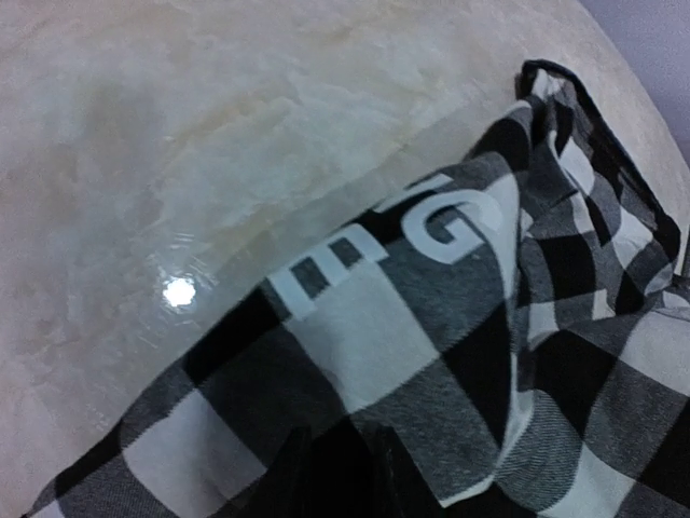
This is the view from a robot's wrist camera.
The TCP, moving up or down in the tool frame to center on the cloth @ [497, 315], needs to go 2 cm up.
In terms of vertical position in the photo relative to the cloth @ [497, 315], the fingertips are further down.
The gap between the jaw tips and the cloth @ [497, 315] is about 6 cm.
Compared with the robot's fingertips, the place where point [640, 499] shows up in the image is lower.
